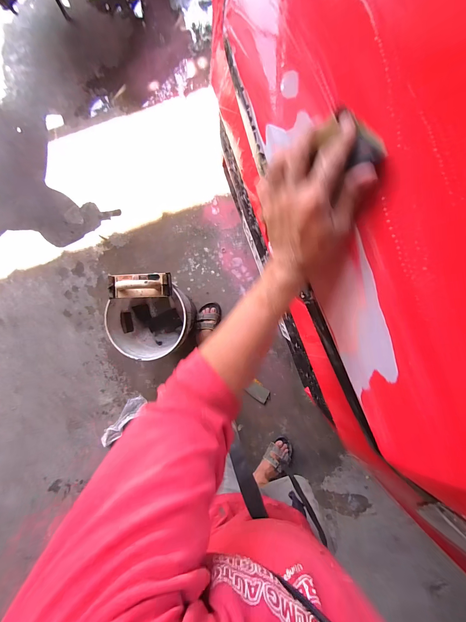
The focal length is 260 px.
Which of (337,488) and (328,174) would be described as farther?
(337,488)

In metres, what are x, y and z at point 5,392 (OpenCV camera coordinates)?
(-1.153, 0.412, 1.324)

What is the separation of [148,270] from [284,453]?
107.5cm

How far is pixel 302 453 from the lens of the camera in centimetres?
123.9

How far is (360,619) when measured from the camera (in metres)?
0.246

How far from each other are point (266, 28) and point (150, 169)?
1134 mm

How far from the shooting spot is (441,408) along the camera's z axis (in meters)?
0.309

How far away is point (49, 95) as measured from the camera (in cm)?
127.6

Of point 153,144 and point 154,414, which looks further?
point 153,144

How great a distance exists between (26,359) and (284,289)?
1.519 m

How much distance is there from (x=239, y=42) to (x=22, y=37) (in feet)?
5.567

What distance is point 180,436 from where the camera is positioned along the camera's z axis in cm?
27.3

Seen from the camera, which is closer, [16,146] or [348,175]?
[348,175]

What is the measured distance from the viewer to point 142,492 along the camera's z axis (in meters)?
0.210

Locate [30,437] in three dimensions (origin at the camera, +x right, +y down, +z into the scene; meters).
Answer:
(-1.167, 0.730, 1.505)

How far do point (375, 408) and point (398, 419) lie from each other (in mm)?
28

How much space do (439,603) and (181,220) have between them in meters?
2.196

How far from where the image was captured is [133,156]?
1287 mm

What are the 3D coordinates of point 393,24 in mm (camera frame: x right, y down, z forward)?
(163, -291, 266)

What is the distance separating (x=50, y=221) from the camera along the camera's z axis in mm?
1305

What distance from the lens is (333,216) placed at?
29.5cm
